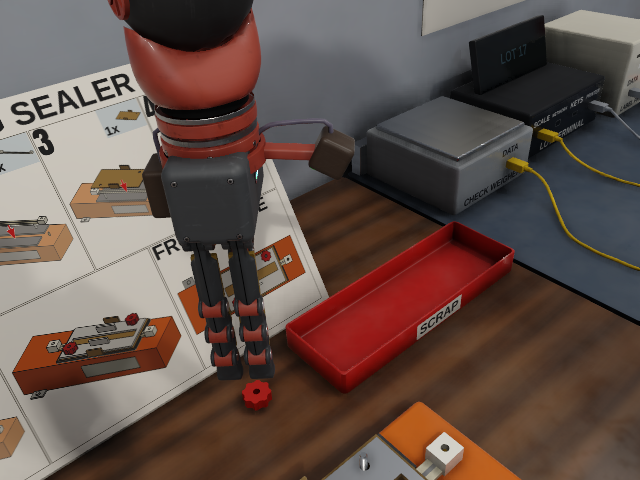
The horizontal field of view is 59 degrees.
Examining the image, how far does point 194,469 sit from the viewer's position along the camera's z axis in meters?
0.480

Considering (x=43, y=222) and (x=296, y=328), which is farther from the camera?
(x=296, y=328)

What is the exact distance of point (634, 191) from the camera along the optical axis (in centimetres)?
79.6

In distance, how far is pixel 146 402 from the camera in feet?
1.719

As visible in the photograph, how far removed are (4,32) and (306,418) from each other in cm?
44.0

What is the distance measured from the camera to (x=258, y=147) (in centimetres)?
36.7

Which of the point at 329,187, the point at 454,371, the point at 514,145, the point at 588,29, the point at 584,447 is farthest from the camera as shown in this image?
the point at 588,29

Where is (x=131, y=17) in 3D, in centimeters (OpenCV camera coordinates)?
(-10.0, -11.8, 30.1)

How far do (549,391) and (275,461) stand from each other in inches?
10.16

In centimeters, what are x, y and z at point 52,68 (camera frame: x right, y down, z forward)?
(-25.7, -16.5, 54.7)

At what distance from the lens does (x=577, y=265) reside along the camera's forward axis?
671mm

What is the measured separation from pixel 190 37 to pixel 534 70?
81.8 centimetres

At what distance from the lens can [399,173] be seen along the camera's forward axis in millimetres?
814

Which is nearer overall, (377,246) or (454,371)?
(454,371)

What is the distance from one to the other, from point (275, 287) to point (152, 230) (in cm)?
14.2

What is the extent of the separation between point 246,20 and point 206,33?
0.126 ft

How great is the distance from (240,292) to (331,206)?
1.386ft

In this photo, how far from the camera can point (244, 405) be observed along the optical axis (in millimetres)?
532

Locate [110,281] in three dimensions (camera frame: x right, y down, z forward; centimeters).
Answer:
(-18.9, 3.7, 51.2)

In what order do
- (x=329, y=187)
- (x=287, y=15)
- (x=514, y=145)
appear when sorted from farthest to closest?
(x=329, y=187) > (x=514, y=145) > (x=287, y=15)

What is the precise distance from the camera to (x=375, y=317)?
612 mm

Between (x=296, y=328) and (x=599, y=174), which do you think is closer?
(x=296, y=328)

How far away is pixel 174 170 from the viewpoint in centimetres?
33.9
